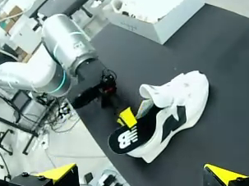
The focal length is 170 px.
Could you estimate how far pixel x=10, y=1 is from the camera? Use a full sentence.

Pixel x=10, y=1 sits 3036 millimeters from the camera.

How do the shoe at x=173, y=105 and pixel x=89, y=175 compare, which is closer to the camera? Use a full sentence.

When the shoe at x=173, y=105 and pixel x=89, y=175 are compared by distance to the camera, the closer is the shoe at x=173, y=105.

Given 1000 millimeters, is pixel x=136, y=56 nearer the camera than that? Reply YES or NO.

YES

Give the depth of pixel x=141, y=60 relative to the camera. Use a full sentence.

Measured from the camera, pixel x=141, y=60 is 630 millimeters away.

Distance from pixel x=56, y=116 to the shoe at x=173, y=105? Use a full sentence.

From the shoe at x=173, y=105 to pixel x=56, y=116 it is 1831 millimeters.

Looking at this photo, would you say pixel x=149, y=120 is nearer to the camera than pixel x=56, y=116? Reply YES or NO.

YES

